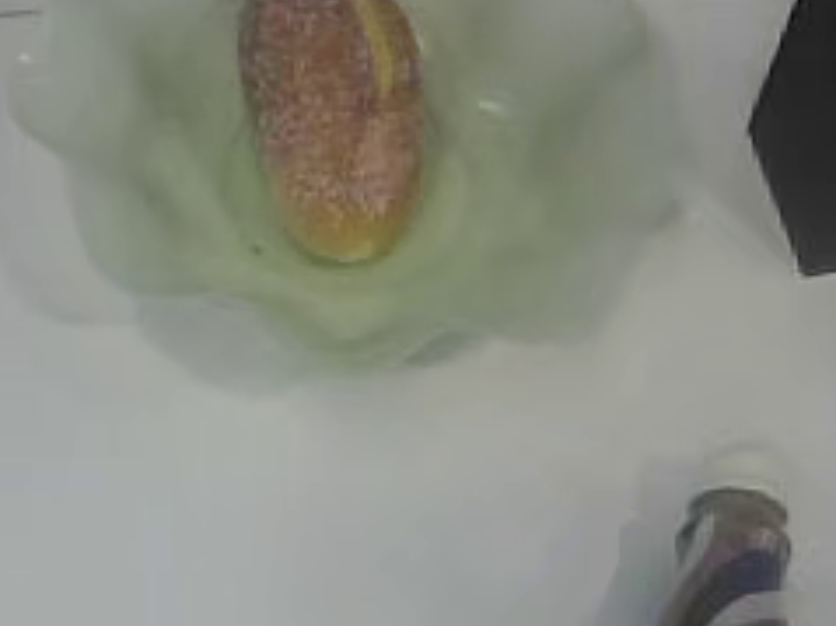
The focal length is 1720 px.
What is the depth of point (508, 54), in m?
0.638
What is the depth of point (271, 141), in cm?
57.2
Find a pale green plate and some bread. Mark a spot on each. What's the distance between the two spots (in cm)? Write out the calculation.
Pale green plate: pixel (547, 85), depth: about 63.1 cm
Bread: pixel (330, 57), depth: about 56.9 cm
Gap in the image plane: about 7.0 cm
Depth gap = 63.1 - 56.9 = 6.2 cm
Distance = sqrt(gap in the image plane^2 + depth gap^2) = sqrt(7.0^2 + 6.2^2) = 9.4 cm
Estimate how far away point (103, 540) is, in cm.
55.2
